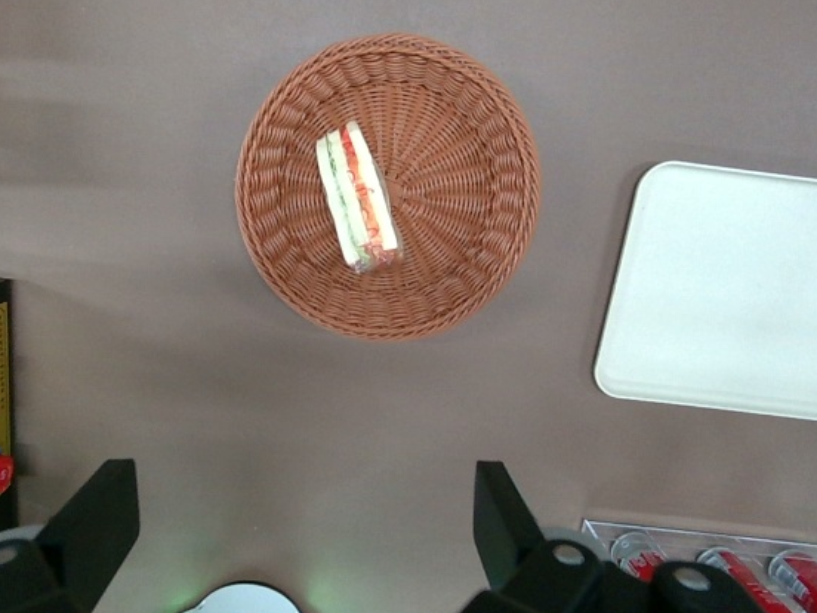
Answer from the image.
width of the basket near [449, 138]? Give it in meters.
0.288 m
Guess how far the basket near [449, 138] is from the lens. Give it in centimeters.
The camera is 57.8 cm from the basket near [449, 138].
